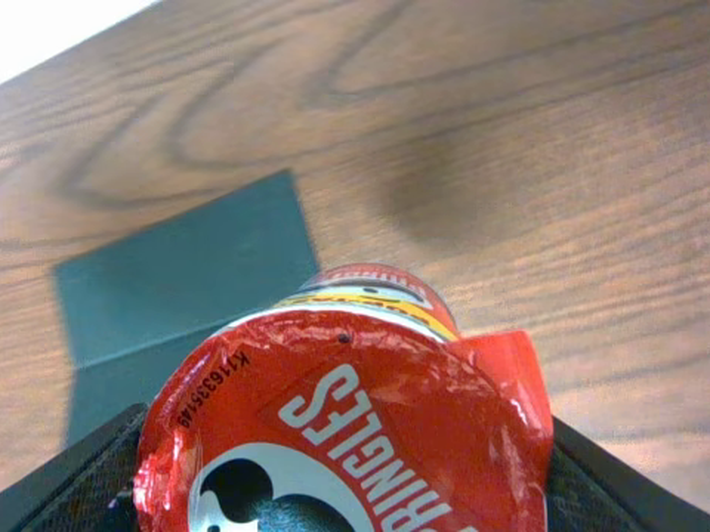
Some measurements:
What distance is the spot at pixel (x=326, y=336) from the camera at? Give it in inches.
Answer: Somewhere near 3.0 in.
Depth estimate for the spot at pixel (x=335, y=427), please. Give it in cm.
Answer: It's about 7.8 cm away.
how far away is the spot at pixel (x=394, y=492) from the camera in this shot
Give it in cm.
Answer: Close to 7.8 cm.
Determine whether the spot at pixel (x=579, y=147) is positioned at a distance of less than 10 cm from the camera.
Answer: no
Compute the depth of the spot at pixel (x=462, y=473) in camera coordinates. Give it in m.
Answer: The depth is 0.075 m.
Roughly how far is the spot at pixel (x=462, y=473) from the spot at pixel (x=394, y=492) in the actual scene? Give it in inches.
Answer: 0.5 in
